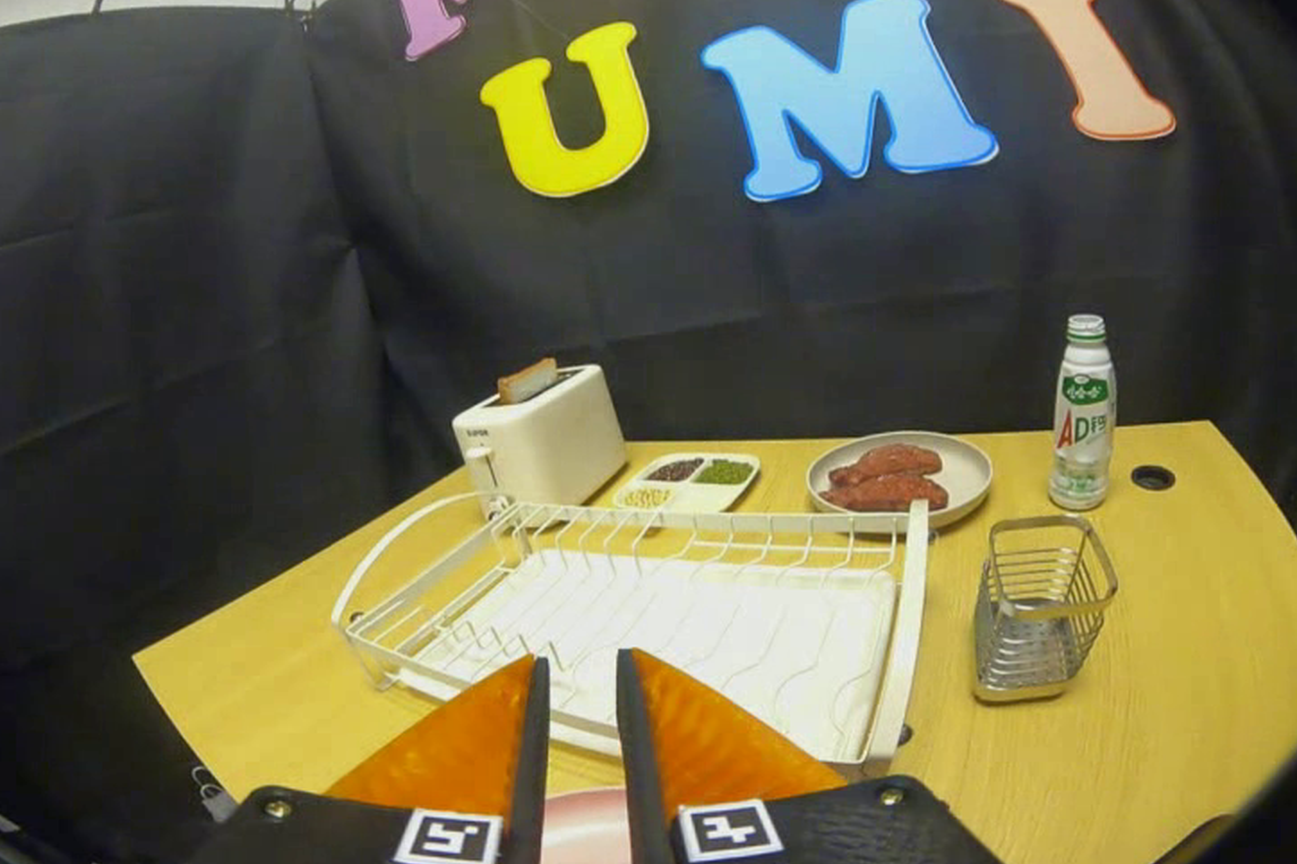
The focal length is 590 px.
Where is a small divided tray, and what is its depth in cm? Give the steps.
Position in the image: (690, 481)
Endpoints: (622, 483), (755, 483)
Size in pixels = 755 − 622 = 133 px
Actual size ≈ 16.8 cm
Depth = focal length × actual size ÷ size in pixels = 590 × 16.8 ÷ 133 = 74.5 cm
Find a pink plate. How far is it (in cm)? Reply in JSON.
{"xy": [579, 841], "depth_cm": 22.7}
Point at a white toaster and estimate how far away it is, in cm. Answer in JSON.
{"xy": [540, 434], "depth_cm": 67.8}
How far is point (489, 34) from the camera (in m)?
0.846
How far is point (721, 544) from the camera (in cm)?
55.0
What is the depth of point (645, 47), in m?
0.721
